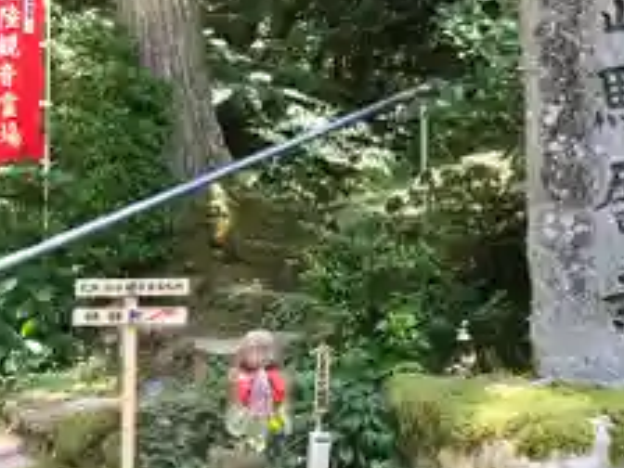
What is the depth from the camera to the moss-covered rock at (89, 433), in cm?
567.2
